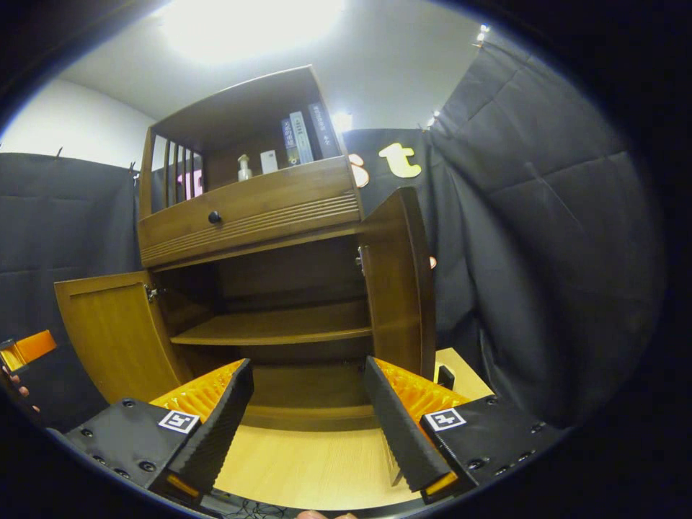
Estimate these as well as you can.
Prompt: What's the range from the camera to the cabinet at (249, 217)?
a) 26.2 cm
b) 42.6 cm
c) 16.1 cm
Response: b)

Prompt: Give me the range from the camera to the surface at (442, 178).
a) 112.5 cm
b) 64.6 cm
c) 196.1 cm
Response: a)

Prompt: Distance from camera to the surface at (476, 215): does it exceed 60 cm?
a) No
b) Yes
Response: b)

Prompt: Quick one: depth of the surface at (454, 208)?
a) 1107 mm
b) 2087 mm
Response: a)

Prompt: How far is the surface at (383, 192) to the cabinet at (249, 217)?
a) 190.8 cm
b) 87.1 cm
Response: b)

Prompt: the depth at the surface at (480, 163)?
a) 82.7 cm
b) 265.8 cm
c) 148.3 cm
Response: a)

